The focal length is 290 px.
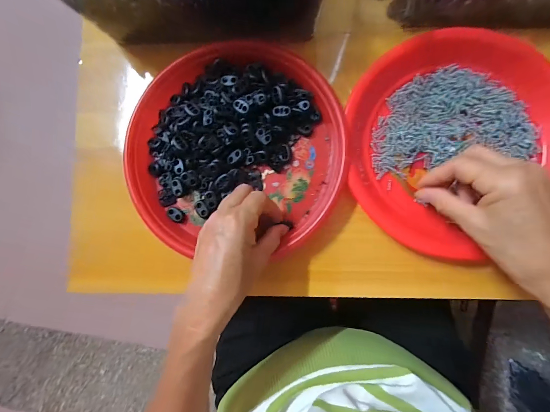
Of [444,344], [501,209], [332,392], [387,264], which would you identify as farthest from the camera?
[444,344]

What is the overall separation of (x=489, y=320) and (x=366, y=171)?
687mm

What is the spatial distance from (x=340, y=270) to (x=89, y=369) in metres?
0.92

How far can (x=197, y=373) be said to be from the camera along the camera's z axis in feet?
0.81

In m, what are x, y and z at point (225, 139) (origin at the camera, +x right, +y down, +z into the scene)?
(-0.054, -0.072, 0.310)

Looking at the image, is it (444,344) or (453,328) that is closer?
(444,344)

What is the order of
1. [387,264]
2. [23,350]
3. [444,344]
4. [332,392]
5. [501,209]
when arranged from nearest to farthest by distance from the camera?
[501,209] → [332,392] → [387,264] → [444,344] → [23,350]

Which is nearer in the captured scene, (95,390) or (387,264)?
(387,264)

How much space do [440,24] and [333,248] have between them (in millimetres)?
270

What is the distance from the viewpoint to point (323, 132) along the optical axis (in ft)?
1.06

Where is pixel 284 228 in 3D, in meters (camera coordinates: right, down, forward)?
(0.010, 0.024, 0.308)

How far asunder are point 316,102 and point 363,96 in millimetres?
48

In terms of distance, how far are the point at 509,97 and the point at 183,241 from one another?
38.1 cm

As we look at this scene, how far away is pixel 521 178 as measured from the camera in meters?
0.21

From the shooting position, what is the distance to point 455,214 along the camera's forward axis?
0.824ft

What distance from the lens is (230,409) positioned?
357 millimetres

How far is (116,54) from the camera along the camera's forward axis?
41.2 cm

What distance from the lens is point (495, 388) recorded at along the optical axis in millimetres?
703

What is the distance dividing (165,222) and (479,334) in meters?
0.83

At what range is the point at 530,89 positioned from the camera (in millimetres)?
306

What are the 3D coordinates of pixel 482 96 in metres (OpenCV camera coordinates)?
(0.220, -0.117, 0.310)

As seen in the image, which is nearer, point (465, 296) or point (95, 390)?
point (465, 296)

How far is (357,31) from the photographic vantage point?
345 millimetres
